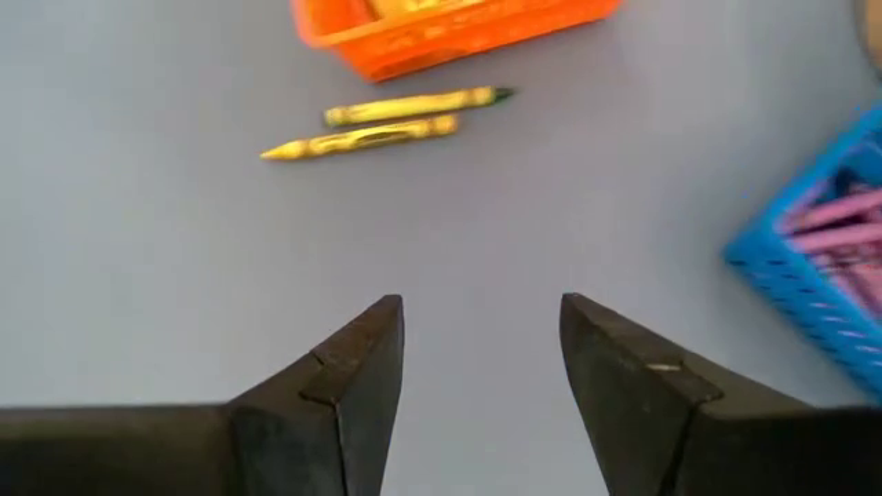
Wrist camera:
### Operator question: is the yellow crayon at x=438, y=126 on the right of the gripper? Reply YES or NO.
NO

### Before approaching the blue tray at x=834, y=321, how far must I move horizontally and vertically to be lined up in centimetres? Use a full sentence.
In the wrist camera view, aligning the jaws with the blue tray at x=834, y=321 takes a move of 12.9 cm to the right and 2.4 cm down.

### What is the forward (approach-axis) distance from the jaw tips to the yellow crayon at x=438, y=126 in centimetres? Use a full sentence.
Along where the gripper points, the separation between its tips and the yellow crayon at x=438, y=126 is 12.3 cm.

### Advance the TCP 6 cm along its approach direction: would it remain short of the blue tray at x=834, y=321? Reply YES or NO.
NO

